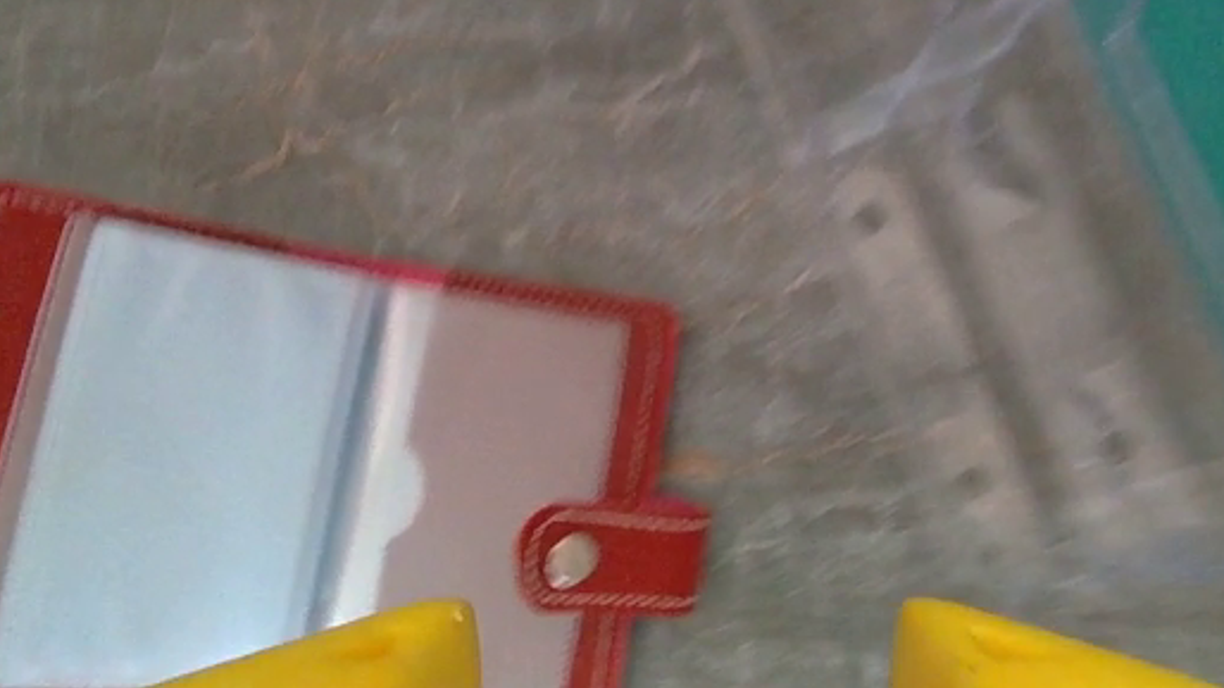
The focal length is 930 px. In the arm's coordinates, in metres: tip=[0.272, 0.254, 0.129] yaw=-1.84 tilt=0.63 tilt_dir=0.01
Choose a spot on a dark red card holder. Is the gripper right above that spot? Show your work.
Dark red card holder: at (270, 470)
Spot straight below the gripper: (789, 532)
Offset right in the image ≈ -0.115 m
Offset up in the image ≈ 0.013 m
Image right, in the arm's axes = (cos(yaw), sin(yaw)) = (cos(-1.84), sin(-1.84)) = (-0.266, -0.964)
Image up, in the arm's axes = (-sin(yaw), cos(yaw)) = (0.964, -0.266)
Move = offset right × image right + offset up × image up = -0.115 × (-0.266, -0.964) + 0.013 × (0.964, -0.266) = (0.043, 0.107) m
Target = tip + move = (0.272, 0.254) + (0.043, 0.107) = (0.315, 0.361) m
Length of the move = √(0.043² + 0.107²) = 0.115 m
Lined up (within 0.02 m)? 0.115 ≥ 0.02, so no
